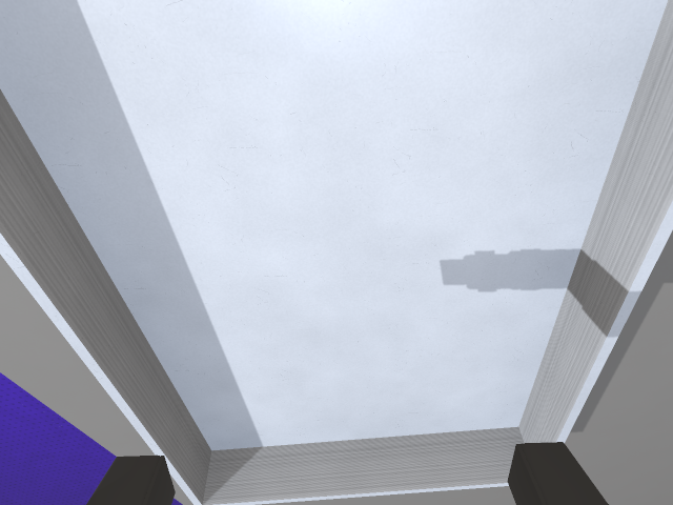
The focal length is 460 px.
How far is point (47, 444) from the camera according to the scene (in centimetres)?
168.5

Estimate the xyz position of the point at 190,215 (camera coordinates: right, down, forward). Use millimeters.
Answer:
(-47, -12, 149)

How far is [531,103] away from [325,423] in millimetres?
183

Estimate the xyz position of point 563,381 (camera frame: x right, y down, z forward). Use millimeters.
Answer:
(94, 53, 189)

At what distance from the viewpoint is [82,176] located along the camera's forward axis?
0.14 m

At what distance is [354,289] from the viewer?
17.4 cm

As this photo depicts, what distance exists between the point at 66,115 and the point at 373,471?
8.33 inches

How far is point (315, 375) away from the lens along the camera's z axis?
21.1 cm

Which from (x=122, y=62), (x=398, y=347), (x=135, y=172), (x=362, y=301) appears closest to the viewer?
(x=122, y=62)

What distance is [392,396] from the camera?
0.23m

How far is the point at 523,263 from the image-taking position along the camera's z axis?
0.553ft

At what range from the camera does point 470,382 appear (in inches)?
8.64

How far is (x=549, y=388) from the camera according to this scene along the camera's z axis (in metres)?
0.20

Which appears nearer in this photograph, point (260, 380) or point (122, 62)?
point (122, 62)

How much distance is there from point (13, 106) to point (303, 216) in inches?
3.36

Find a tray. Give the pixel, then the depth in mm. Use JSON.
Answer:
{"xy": [338, 223], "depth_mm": 153}

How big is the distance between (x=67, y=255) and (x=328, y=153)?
8.7 centimetres

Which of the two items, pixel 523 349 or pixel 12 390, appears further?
pixel 12 390
